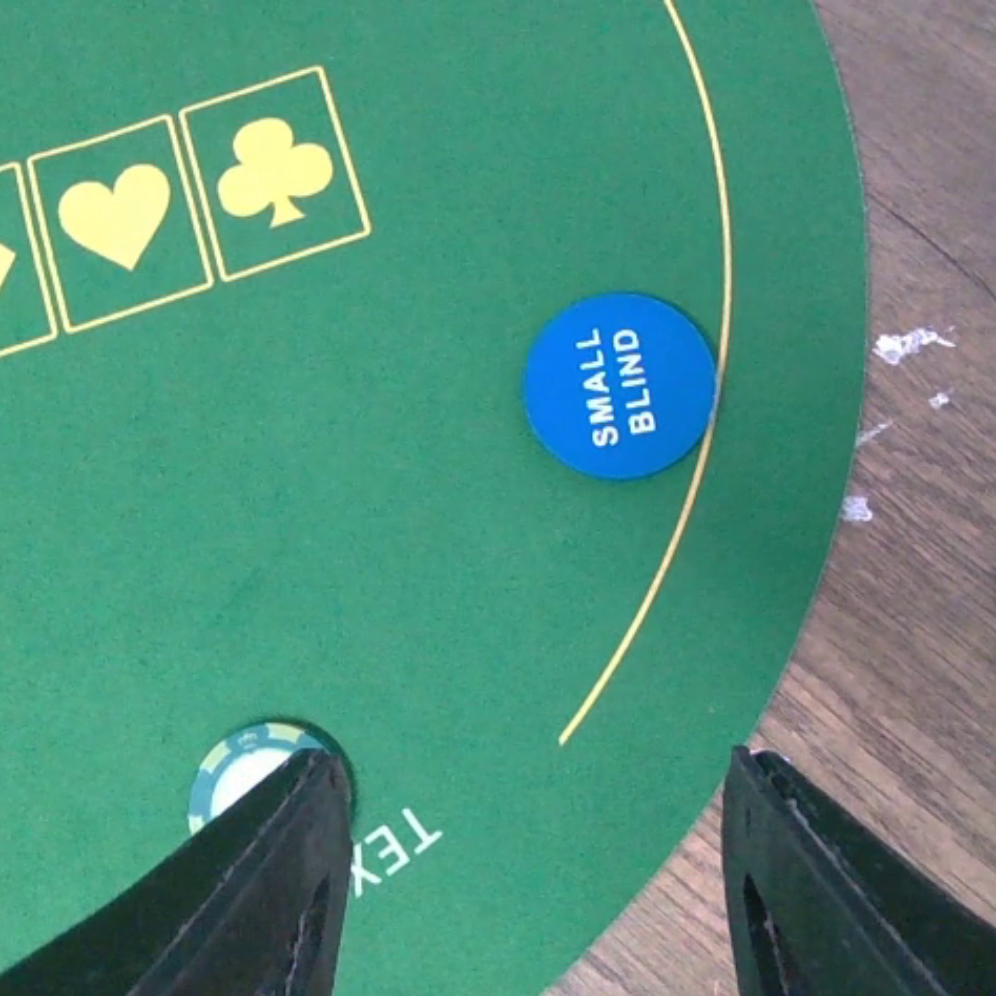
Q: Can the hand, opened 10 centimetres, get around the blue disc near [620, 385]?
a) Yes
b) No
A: a)
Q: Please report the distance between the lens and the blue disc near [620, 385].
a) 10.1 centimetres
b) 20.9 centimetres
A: b)
